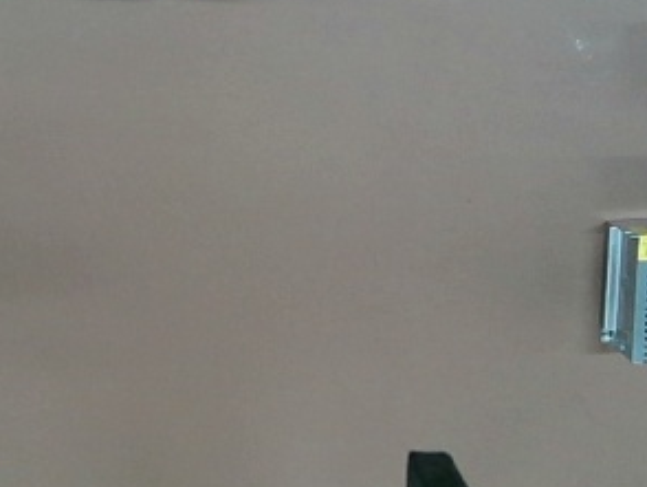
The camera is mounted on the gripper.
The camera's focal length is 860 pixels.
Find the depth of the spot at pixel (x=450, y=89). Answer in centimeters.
61.9 centimeters.

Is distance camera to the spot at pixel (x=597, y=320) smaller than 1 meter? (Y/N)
Y.

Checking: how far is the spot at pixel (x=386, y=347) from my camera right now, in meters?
0.675 meters.

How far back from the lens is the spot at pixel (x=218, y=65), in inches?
23.3 inches.

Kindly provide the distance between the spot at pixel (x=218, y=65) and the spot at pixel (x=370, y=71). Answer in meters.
0.108 meters.

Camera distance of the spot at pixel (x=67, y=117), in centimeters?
58.7 centimeters.

